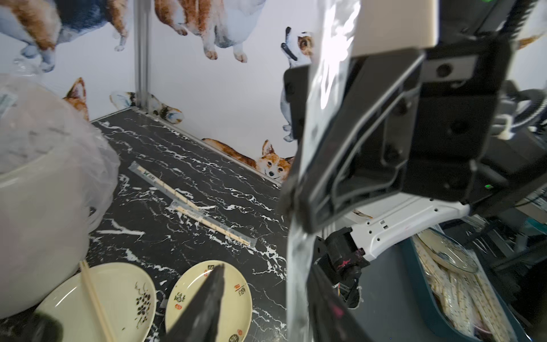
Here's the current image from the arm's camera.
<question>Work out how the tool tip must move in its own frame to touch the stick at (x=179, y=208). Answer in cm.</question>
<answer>Left by 21 cm; down by 21 cm; forward by 31 cm</answer>
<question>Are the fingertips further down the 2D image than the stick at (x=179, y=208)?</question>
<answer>Yes</answer>
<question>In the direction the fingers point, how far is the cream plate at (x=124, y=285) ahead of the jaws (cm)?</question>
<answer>Roughly 14 cm</answer>
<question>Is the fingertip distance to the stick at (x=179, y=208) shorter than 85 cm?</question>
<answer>Yes</answer>
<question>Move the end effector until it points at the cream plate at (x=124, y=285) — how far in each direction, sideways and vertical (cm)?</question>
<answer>Left by 24 cm; down by 22 cm</answer>
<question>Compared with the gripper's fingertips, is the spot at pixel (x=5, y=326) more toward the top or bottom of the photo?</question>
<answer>Bottom</answer>
